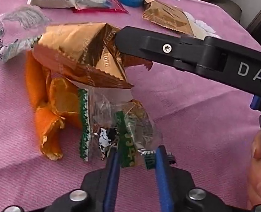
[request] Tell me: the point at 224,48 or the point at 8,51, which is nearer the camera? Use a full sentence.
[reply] Depth-wise, of the point at 224,48 and the point at 8,51, the nearer is the point at 224,48.
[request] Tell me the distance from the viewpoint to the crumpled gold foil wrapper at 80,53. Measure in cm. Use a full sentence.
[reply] The depth at the crumpled gold foil wrapper at 80,53 is 12.1 centimeters.
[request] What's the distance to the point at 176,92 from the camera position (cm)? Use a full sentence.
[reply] The point at 176,92 is at a depth of 21.4 centimeters.
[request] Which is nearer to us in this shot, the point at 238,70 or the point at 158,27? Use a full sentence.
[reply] Looking at the point at 238,70 and the point at 158,27, what sits nearer the lens is the point at 238,70.
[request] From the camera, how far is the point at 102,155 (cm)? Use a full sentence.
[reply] In camera coordinates, the point at 102,155 has a depth of 13.6 centimeters.
